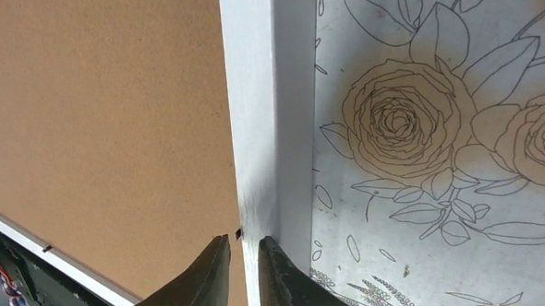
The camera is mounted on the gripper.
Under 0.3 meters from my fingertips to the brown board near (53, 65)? yes
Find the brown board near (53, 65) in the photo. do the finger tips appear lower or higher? lower
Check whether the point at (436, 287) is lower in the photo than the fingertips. yes
